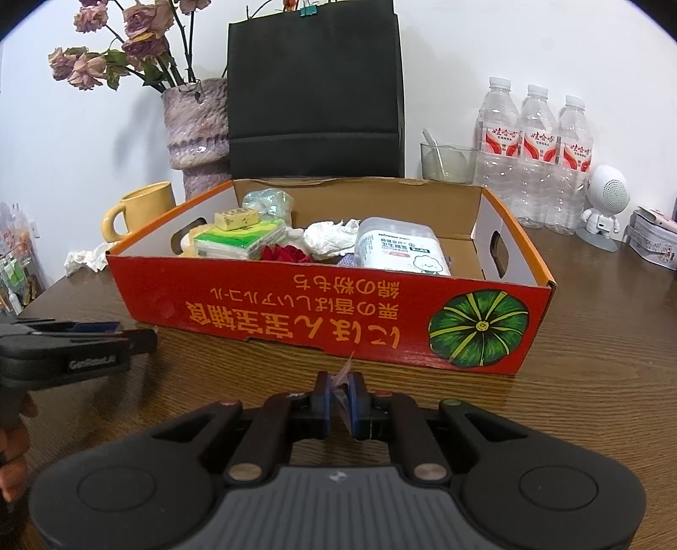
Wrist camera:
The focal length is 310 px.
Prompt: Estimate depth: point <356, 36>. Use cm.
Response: Roughly 28.9cm from the viewpoint.

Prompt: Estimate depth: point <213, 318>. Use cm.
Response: Approximately 21.7cm.

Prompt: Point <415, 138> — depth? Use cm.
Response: Its depth is about 44.7cm.

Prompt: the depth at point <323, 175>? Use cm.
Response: That's 41.3cm.

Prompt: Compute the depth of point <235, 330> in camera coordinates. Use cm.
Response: It's roughly 22.0cm from the lens.

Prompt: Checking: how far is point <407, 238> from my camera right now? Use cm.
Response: 22.4cm.

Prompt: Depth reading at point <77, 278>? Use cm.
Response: About 35.3cm from the camera.

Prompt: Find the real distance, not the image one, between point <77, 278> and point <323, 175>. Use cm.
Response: I'd say 40.6cm.

